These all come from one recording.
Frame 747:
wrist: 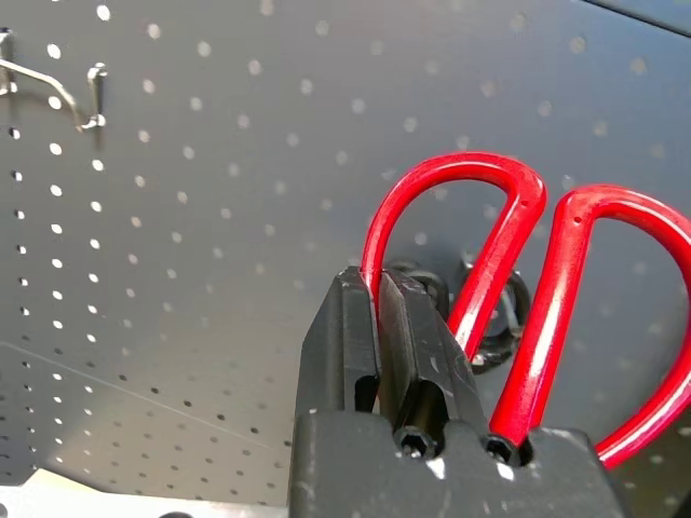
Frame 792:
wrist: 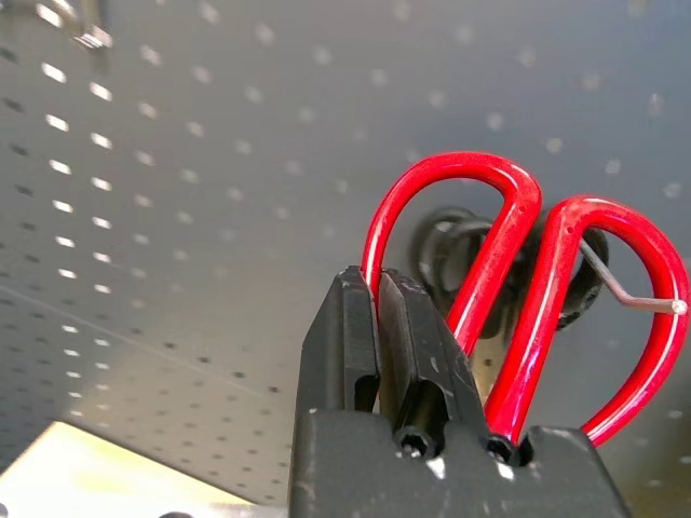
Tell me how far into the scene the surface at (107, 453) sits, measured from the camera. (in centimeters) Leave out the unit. 34.4
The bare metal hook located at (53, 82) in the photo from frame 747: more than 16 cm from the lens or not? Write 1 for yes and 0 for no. 1
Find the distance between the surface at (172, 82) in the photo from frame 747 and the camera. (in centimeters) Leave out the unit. 19.5
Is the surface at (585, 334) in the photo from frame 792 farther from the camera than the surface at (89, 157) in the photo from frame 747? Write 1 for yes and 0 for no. 0
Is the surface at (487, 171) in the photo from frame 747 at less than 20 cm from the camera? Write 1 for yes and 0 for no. 1
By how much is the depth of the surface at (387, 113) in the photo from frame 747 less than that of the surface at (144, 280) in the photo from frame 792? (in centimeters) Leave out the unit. 6.6
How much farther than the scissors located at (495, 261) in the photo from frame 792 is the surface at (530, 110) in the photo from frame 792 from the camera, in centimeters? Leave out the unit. 4.6
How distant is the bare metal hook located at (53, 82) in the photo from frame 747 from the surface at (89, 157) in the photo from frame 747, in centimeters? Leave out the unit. 3.8
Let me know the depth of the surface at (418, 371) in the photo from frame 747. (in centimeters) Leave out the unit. 7.6
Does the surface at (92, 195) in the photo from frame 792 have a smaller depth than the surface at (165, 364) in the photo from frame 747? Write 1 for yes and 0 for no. 1
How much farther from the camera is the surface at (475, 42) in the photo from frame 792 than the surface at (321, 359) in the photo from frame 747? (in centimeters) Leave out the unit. 6.4
